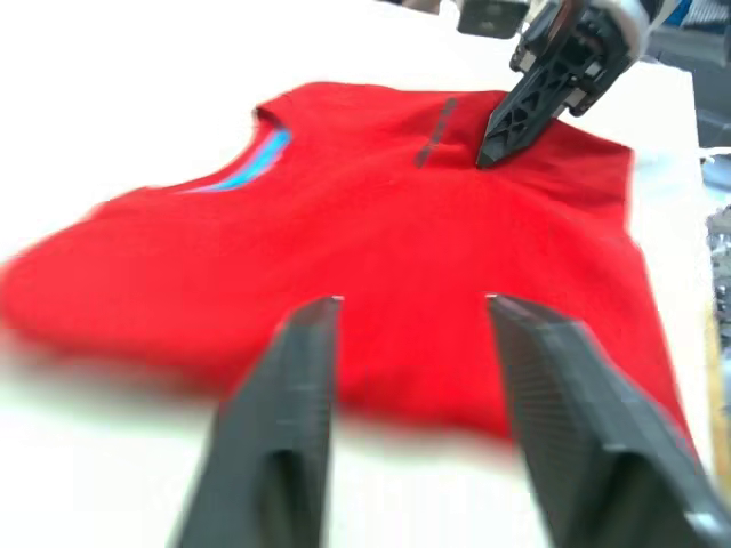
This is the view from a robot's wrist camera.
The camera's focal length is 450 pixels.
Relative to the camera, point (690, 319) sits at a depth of 20.3 cm.
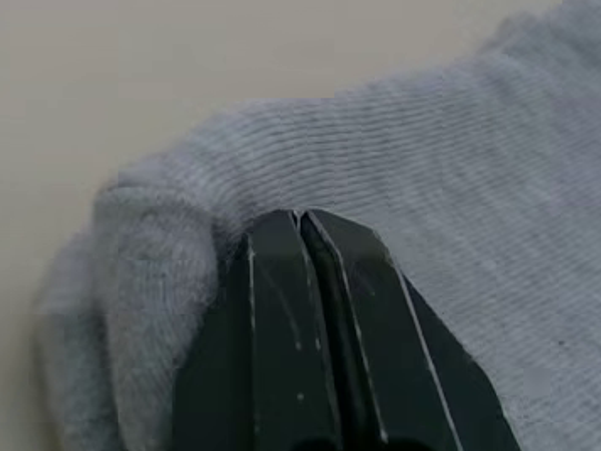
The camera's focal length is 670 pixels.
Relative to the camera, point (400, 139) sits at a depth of 11.4 cm.
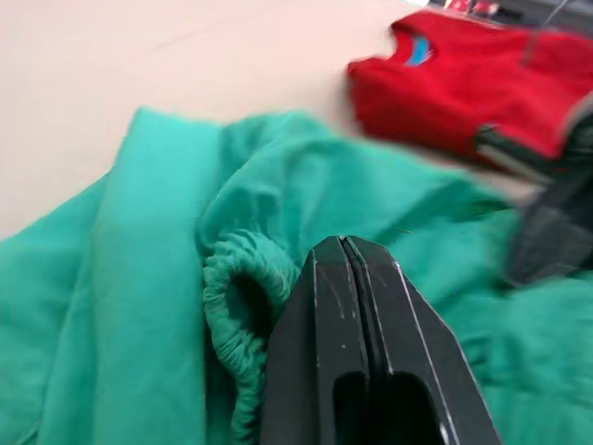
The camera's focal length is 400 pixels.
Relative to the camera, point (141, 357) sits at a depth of 7.3 cm.
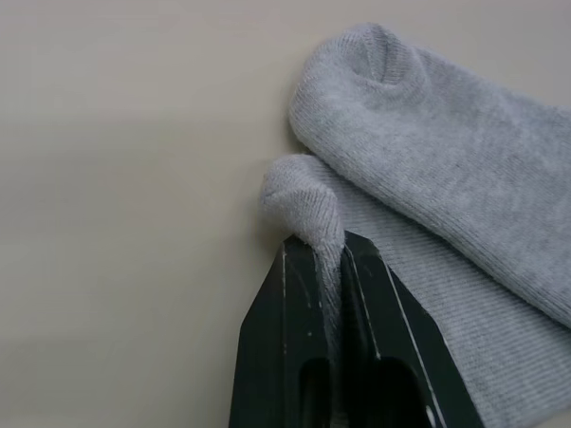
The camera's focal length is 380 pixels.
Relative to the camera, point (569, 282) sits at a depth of 9.6 cm.
